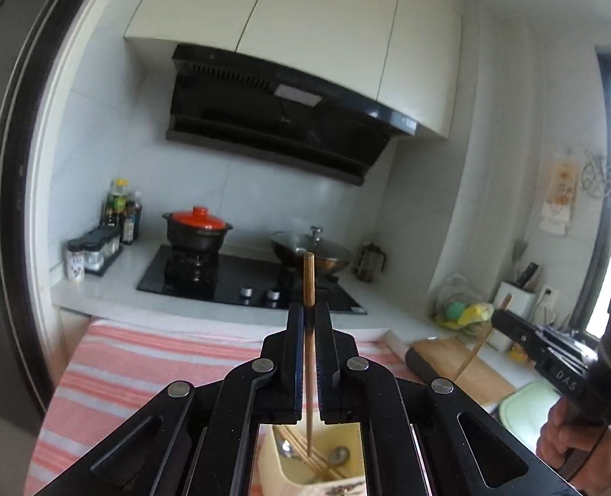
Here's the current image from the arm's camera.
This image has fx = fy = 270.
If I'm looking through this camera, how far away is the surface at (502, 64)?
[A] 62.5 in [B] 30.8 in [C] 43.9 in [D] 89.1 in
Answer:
B
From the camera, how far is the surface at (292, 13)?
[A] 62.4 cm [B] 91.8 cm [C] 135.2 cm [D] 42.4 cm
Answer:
A
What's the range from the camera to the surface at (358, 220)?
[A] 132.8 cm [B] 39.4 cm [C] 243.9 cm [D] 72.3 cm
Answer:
A
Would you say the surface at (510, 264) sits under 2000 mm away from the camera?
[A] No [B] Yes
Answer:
B
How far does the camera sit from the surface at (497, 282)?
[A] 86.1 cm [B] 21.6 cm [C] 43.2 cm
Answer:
A
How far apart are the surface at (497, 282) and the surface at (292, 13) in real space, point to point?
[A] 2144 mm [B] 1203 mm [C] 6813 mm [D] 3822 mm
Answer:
B
